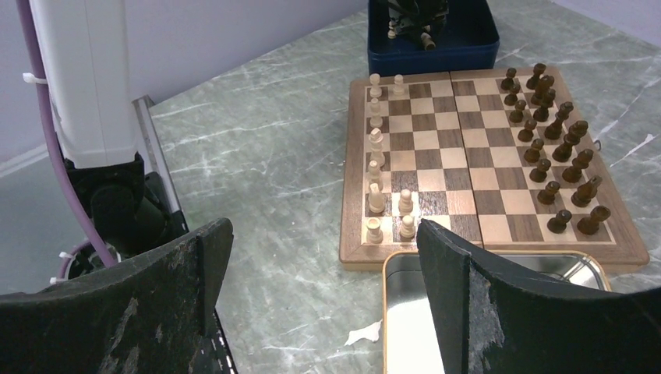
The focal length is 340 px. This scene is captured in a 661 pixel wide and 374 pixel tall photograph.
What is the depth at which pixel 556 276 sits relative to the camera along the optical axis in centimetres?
31.9

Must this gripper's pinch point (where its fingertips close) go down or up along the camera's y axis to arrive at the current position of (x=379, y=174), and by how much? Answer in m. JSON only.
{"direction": "up", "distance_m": 0.031}

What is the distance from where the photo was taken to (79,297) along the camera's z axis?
6.4cm

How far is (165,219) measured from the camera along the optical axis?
415 millimetres

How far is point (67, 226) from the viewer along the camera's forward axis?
45.5cm

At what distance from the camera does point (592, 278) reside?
11.11 inches

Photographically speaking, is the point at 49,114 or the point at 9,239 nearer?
the point at 49,114

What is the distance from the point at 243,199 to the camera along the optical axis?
0.440m

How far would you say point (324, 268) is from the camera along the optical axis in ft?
1.214

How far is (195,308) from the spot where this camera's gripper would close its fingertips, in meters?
0.060

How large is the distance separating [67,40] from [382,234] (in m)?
0.306

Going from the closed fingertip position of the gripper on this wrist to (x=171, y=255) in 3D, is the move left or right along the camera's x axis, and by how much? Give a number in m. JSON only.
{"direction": "left", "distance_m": 0.043}

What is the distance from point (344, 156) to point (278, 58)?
0.272m

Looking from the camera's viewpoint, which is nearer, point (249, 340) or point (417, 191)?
point (249, 340)

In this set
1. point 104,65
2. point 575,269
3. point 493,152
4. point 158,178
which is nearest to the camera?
point 104,65

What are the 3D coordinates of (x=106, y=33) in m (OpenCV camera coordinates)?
(-0.173, -0.114, 0.252)

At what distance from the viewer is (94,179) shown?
310 millimetres

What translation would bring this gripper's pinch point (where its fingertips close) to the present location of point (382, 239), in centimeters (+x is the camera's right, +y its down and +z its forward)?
(5.3, 3.7, 20.1)

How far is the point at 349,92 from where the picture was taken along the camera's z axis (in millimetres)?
530

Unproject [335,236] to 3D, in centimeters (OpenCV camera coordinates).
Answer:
(-0.1, 5.9, 39.1)

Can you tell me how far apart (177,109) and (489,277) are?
596 mm

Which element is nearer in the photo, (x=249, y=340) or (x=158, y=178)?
(x=249, y=340)

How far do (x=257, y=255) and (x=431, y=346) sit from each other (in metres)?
0.207

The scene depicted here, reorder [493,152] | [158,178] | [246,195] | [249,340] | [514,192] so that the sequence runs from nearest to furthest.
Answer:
[249,340] < [514,192] < [493,152] < [246,195] < [158,178]

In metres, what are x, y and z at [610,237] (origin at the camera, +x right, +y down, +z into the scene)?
(0.262, 0.050, 0.320)

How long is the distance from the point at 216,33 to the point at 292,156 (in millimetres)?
290

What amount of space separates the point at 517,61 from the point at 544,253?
349 mm
